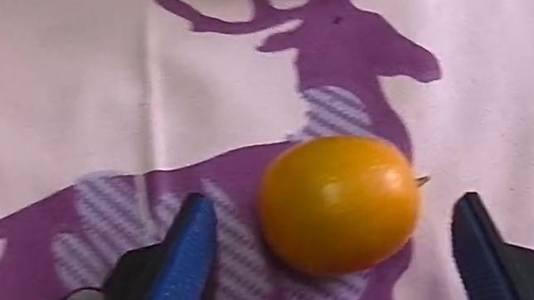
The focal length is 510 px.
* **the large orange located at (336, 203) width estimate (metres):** 0.041
